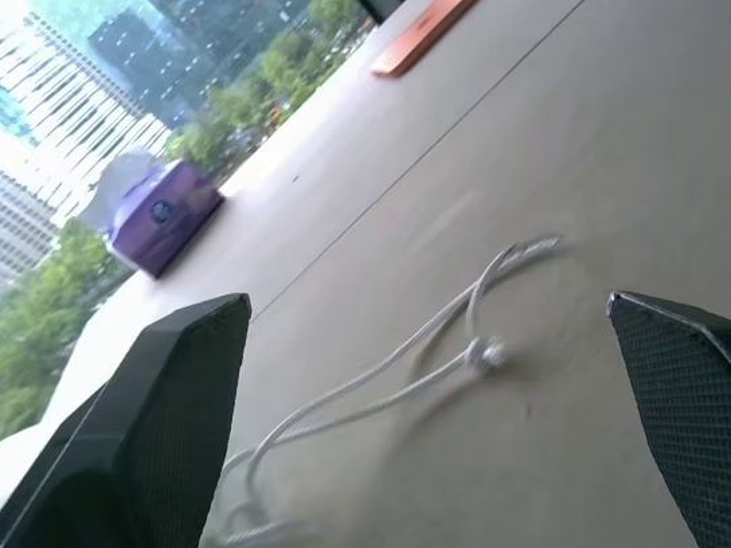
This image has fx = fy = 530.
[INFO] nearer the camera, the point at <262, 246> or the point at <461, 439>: The point at <461, 439>
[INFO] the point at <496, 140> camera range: 27.3 cm
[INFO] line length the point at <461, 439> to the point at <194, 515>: 10.4 cm
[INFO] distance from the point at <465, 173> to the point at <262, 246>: 21.0 cm
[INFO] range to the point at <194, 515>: 7.4 cm
